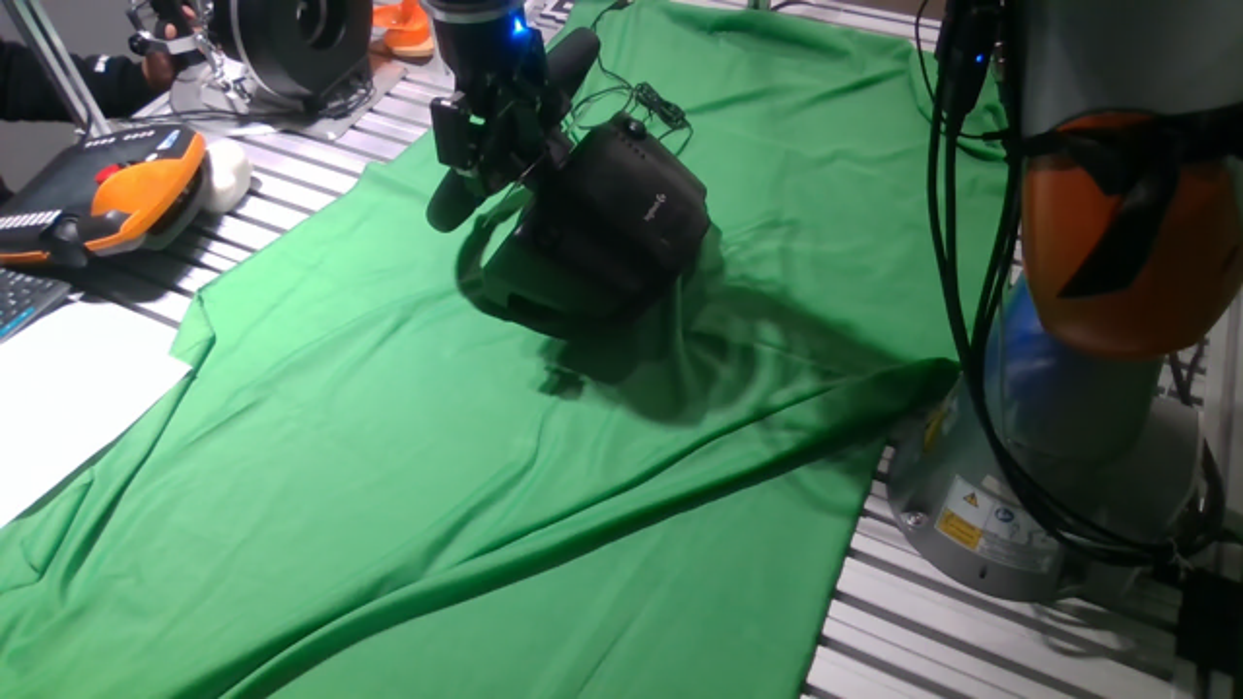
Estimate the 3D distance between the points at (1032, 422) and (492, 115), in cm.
49.5
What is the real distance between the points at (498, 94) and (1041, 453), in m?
0.52
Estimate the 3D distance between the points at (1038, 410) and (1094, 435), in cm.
4.1
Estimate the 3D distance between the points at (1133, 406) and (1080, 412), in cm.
3.6
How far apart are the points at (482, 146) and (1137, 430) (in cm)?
56.0
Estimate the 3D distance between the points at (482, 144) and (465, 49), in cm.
8.5
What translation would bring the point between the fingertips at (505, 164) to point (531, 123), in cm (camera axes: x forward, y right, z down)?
0.9, 2.3, -4.1
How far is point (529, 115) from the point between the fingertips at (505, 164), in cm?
5.1
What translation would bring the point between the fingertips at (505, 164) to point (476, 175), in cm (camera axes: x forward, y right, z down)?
-5.0, -1.9, 2.1
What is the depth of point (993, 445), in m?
0.69
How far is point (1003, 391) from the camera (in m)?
0.68
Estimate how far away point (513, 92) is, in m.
0.79
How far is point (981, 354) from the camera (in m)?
0.70
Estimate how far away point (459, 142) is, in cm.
73.8
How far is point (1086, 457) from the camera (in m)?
0.65
